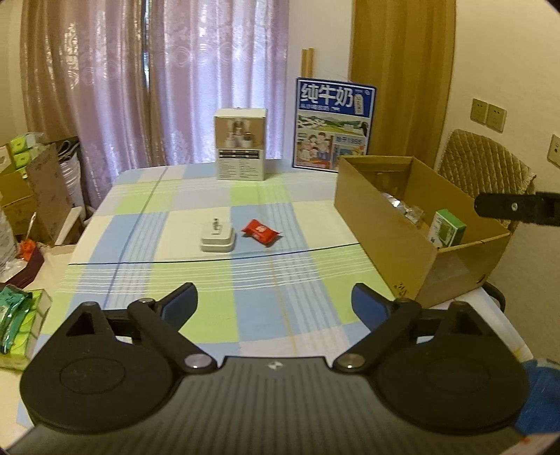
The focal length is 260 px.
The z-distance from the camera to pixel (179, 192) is 0.644 m.
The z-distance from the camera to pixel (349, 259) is 0.465 m.
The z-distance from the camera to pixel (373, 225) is 0.436 m.
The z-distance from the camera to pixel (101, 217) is 0.535 m.
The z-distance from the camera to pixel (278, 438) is 0.037 m.
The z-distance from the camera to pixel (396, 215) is 0.361 m.
